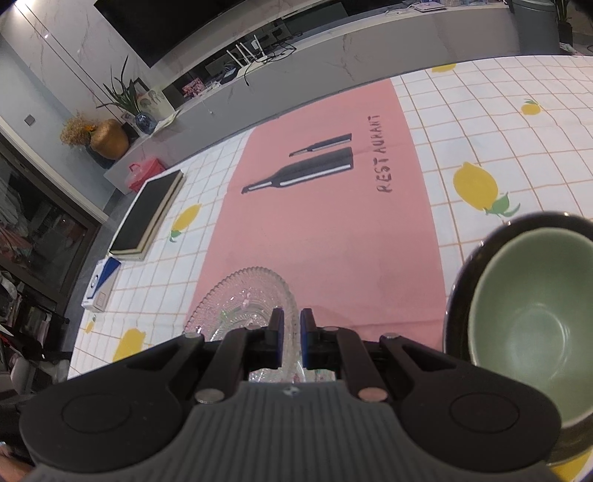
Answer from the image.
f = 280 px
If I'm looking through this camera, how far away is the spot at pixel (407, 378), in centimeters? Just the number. 6.3
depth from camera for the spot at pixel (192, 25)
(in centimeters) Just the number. 112.1
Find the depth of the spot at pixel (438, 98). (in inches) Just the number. 13.0
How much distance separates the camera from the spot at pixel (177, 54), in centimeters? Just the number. 136.1
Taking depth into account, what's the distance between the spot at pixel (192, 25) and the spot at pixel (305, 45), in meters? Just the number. 0.669
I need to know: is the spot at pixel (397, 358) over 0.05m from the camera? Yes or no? yes
